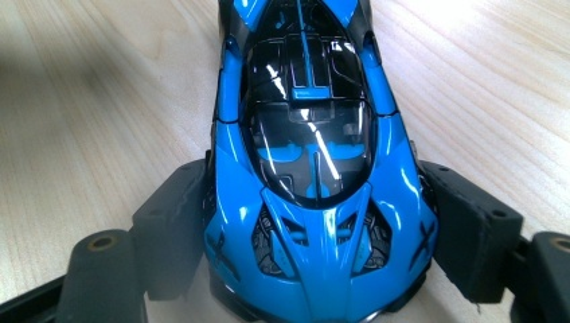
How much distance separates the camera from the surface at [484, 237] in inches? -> 2.5 inches
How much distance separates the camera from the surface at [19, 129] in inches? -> 5.0 inches
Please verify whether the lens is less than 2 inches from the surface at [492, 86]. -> no
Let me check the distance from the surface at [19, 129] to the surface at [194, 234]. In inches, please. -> 4.3 inches
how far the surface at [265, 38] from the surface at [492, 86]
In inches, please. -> 4.5 inches
